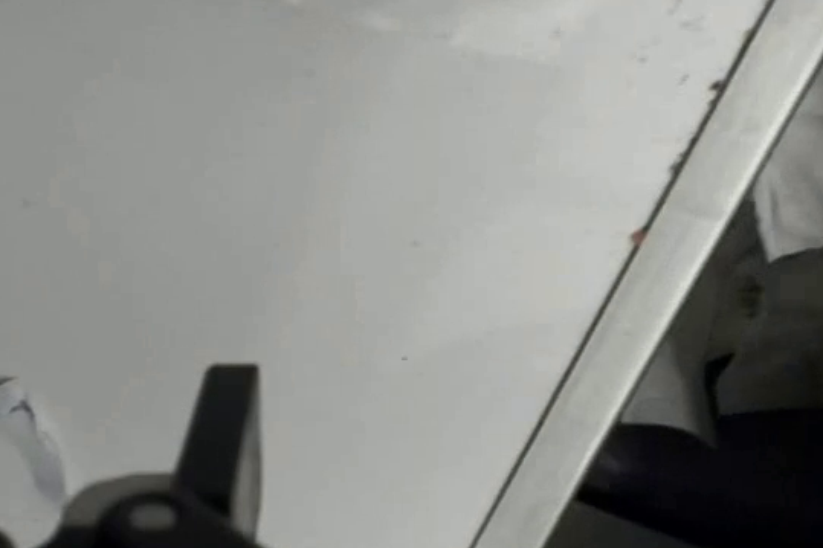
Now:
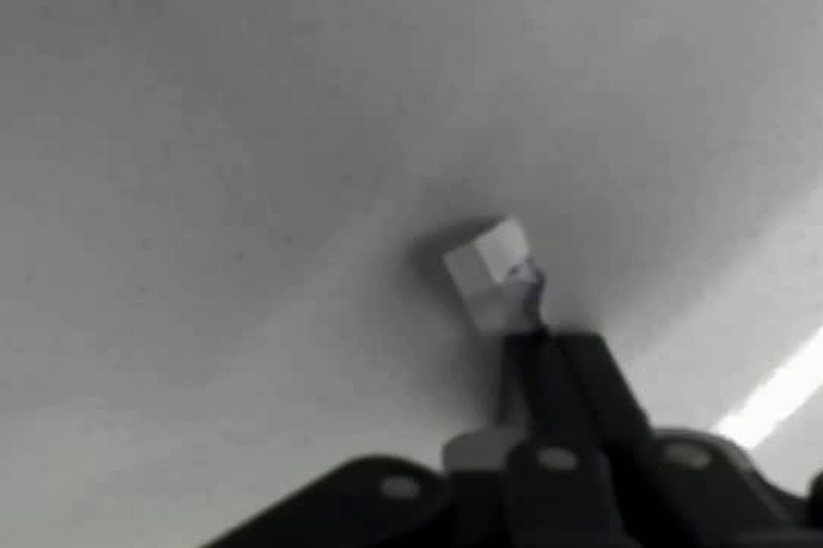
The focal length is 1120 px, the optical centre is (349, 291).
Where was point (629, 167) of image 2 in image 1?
[206, 293]
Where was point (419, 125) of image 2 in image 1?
[81, 307]
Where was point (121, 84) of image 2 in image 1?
out of view
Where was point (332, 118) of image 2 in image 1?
[33, 318]
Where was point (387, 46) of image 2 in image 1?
[46, 273]
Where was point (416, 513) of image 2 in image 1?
on the gripper
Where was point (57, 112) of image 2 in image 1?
out of view
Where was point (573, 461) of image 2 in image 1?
on the gripper
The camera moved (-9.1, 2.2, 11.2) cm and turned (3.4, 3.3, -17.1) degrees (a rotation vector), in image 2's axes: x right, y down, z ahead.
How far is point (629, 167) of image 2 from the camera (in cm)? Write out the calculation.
Same point in image 1: (206, 293)
Lens distortion: small
Corrected for the turn = (206, 293) rotated by (-3.4, -3.3, 17.1) degrees = (137, 307)
Parallax in x = 137 - 629 = -492 px
Pixels from centre = 137 - 349 = -212 px
Depth = (focal length * move right - pixels from centre * move ahead) / parallax = (1120 * (-9.1) - (-212) * 11.2) / (-492) = (-10192 - (-2374.4)) / (-492) = -7817.6 / (-492) = 15.9 cm
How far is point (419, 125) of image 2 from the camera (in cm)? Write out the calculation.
Same point in image 1: (81, 307)
Lens distortion: small
Corrected for the turn = (81, 307) rotated by (-3.4, -3.3, 17.1) degrees = (10, 283)
Parallax in x = 10 - 419 = -409 px
Pixels from centre = 10 - 349 = -339 px
Depth = (focal length * move right - pixels from centre * move ahead) / parallax = (1120 * (-9.1) - (-339) * 11.2) / (-409) = (-10192 - (-3796.8)) / (-409) = -6395.2 / (-409) = 15.6 cm
